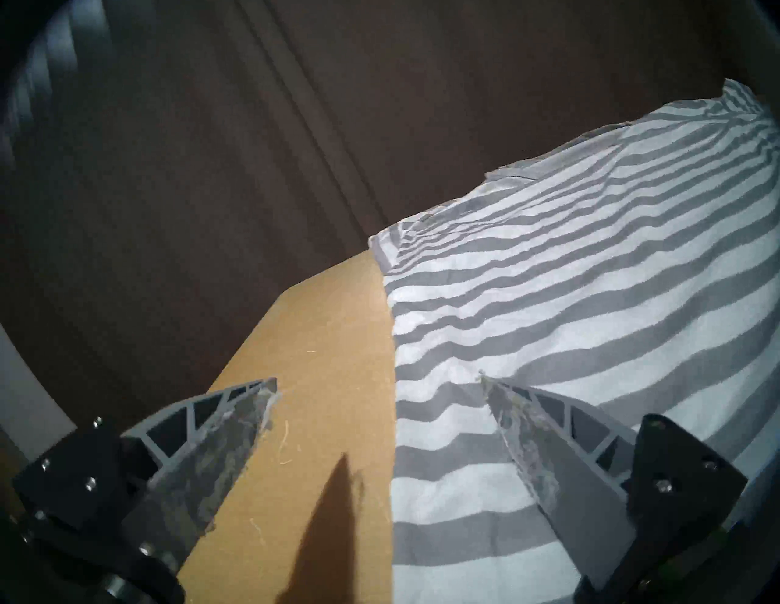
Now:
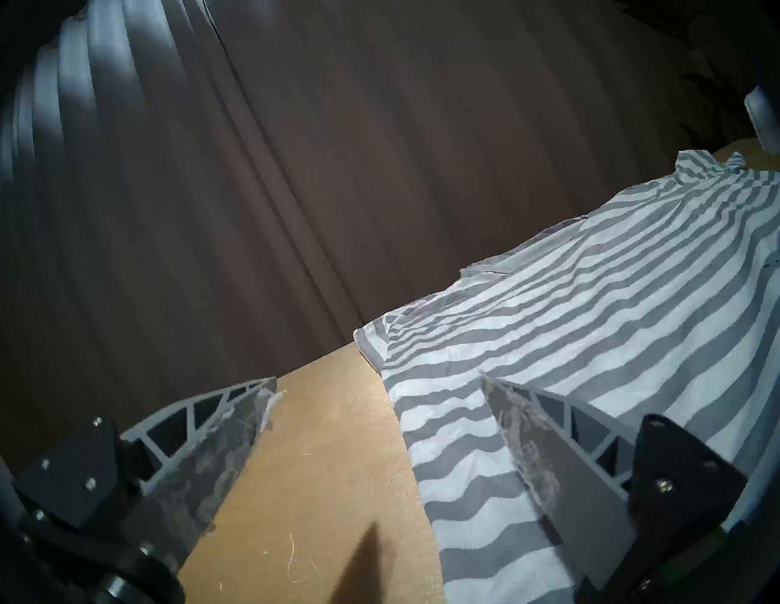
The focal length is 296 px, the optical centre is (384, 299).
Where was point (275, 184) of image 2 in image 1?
[293, 80]
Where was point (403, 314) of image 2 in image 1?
[420, 220]
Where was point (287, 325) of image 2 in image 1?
[312, 232]
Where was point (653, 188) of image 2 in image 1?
[701, 107]
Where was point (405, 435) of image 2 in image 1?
[394, 339]
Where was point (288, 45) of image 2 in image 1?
out of view
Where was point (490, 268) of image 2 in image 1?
[518, 172]
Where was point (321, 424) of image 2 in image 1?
[327, 325]
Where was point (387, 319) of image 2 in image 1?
[403, 226]
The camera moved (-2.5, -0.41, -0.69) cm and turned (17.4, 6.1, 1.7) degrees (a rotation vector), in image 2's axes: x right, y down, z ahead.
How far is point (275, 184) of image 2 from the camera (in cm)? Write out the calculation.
Same point in image 1: (293, 80)
Lens distortion: too large to triangulate
Depth ≈ 92.9 cm
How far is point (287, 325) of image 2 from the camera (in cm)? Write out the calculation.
Same point in image 1: (312, 232)
Lens distortion: small
With the camera's turn undone = (312, 232) rotated by (-17.4, -6.1, -1.7) degrees = (279, 325)
Shift in x = 279 - 287 = -8 px, too small to triangulate
Depth ≈ 100.7 cm
